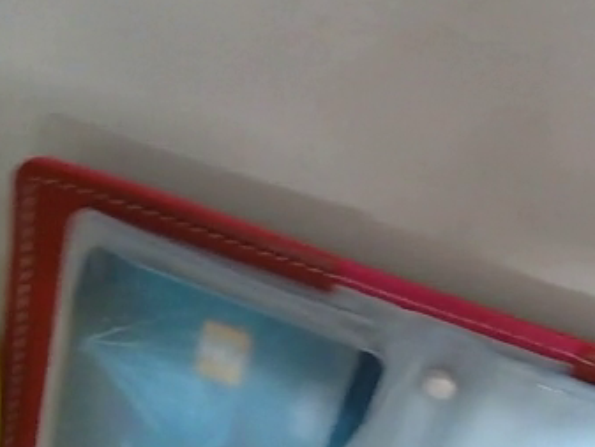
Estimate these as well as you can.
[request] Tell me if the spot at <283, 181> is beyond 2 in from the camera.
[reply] yes
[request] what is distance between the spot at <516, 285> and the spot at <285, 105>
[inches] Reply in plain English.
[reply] Measured in 3D, the distance from the spot at <516, 285> to the spot at <285, 105> is 2 in.
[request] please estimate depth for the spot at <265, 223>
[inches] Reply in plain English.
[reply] The spot at <265, 223> is at a depth of 5 in.
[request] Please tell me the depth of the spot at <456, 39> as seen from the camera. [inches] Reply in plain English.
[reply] From the viewpoint of this photo, the spot at <456, 39> is 4 in away.
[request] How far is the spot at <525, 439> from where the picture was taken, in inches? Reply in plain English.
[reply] From the lens, the spot at <525, 439> is about 5 in away.
